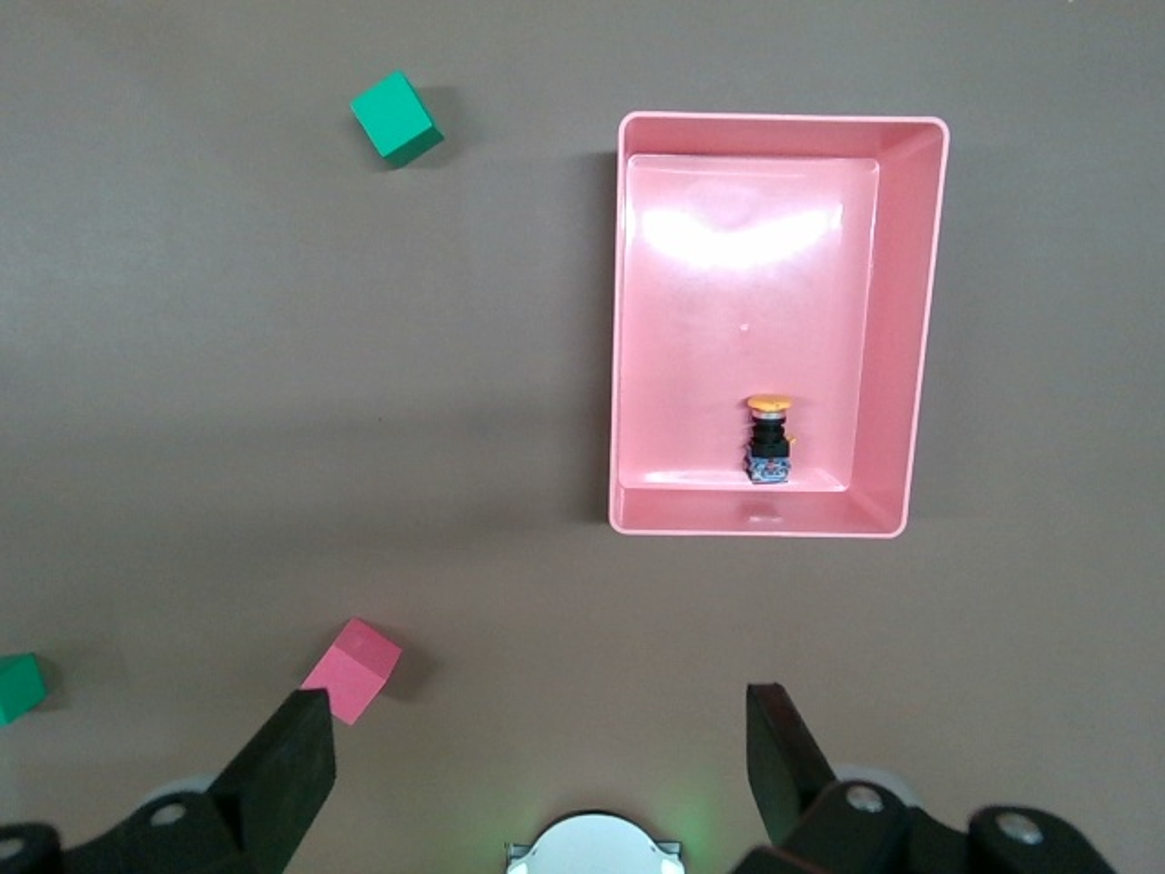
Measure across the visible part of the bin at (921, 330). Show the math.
True span ~ 32.8 cm
Opposite edges: (773, 535), (782, 117)
Apparent span = sqrt((782 - 773)**2 + (535 - 117)**2) = 418 px
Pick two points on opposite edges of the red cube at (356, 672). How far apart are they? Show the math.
True span ~ 6.4 cm
Opposite edges: (326, 650), (381, 691)
Apparent span = sqrt((381 - 326)**2 + (691 - 650)**2) = 69 px
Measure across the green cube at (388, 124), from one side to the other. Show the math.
True span ~ 5.1 cm
Opposite edges: (369, 137), (423, 104)
Apparent span = sqrt((423 - 369)**2 + (137 - 104)**2) = 63 px
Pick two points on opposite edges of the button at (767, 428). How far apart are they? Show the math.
True span ~ 7.8 cm
Opposite edges: (767, 397), (767, 483)
Apparent span = 483 - 397 = 86 px
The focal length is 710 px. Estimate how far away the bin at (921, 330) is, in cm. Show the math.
Distance = focal length * true span / apparent span = 710 * 32.8 / 418 = 55.7 cm
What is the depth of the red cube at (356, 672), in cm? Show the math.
Distance = focal length * true span / apparent span = 710 * 6.4 / 69 = 65.9 cm
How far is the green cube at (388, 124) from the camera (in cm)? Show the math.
Distance = focal length * true span / apparent span = 710 * 5.1 / 63 = 57.5 cm
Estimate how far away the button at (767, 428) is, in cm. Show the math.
Distance = focal length * true span / apparent span = 710 * 7.8 / 86 = 64.4 cm
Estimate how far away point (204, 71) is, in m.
0.595
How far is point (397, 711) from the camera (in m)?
0.723
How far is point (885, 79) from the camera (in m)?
0.588
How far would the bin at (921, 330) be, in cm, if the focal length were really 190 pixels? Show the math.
Distance = focal length * true span / apparent span = 190 * 32.8 / 418 = 14.9 cm
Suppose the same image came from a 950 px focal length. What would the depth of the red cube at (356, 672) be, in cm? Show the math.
Distance = focal length * true span / apparent span = 950 * 6.4 / 69 = 88.1 cm
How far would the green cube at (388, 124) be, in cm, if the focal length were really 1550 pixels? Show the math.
Distance = focal length * true span / apparent span = 1550 * 5.1 / 63 = 125.5 cm
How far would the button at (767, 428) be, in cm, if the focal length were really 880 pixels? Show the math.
Distance = focal length * true span / apparent span = 880 * 7.8 / 86 = 79.8 cm
